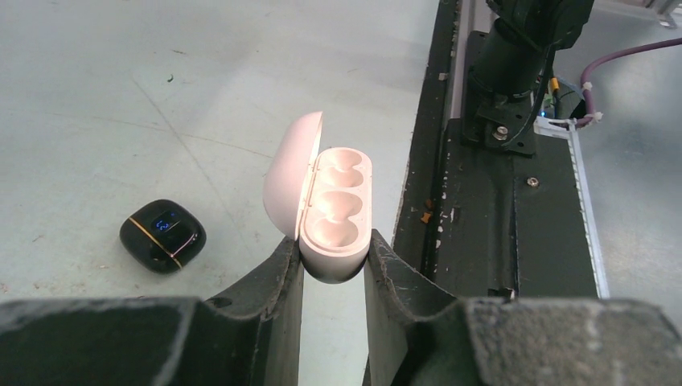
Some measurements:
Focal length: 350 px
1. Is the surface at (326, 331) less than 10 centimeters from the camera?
No.
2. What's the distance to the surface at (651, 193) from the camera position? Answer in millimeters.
Approx. 312 millimeters.
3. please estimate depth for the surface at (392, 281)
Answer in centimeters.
Approx. 8.9 centimeters.
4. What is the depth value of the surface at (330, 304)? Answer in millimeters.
Approx. 233 millimeters.
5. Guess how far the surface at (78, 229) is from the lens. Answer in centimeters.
Approx. 24.8 centimeters.
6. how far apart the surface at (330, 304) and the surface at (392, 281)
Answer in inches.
Approx. 6.1 inches.
